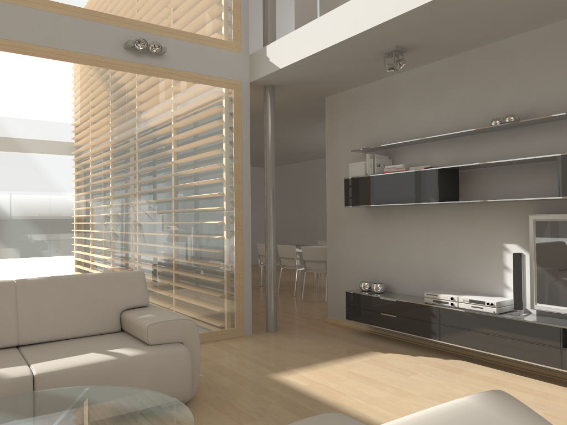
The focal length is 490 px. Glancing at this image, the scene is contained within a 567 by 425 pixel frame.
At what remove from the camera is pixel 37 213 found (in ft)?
13.3

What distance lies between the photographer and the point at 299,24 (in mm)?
6366

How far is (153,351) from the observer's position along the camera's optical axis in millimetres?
3050

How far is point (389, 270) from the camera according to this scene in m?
5.11

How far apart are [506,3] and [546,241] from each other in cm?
175

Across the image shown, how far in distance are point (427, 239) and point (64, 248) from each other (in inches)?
129

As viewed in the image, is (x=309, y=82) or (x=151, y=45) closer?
(x=151, y=45)

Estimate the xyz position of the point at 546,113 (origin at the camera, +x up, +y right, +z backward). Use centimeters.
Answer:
(76, 203, -379)

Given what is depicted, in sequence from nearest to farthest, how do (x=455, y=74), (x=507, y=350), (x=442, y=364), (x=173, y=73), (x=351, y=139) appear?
(x=507, y=350)
(x=442, y=364)
(x=455, y=74)
(x=173, y=73)
(x=351, y=139)

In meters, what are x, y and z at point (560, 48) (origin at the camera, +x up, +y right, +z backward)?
(1.23, 2.09, -3.71)

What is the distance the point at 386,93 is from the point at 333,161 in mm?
1071

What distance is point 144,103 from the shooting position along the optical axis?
15.1ft

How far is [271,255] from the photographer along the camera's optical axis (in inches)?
210

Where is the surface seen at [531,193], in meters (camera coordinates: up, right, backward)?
(0.15, 1.96, -3.89)

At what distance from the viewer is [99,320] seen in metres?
3.44

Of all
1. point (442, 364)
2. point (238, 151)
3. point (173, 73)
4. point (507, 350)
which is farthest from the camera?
point (238, 151)

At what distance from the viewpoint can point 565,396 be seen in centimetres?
333

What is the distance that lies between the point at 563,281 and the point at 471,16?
2060 mm

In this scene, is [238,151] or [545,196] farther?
[238,151]

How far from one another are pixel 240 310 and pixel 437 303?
2010 mm

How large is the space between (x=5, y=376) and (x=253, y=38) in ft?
24.4

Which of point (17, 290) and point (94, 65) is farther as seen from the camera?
point (94, 65)

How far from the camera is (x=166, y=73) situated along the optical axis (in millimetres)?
4739
